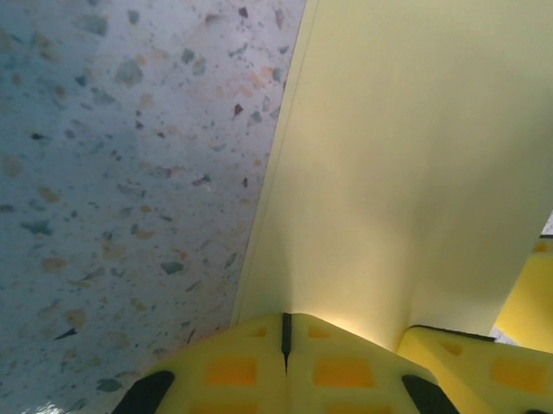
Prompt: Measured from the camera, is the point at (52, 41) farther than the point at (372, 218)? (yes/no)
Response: No.

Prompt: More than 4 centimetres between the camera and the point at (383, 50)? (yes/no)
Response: Yes.

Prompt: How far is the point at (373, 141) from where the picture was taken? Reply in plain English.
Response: Roughly 8.1 centimetres.

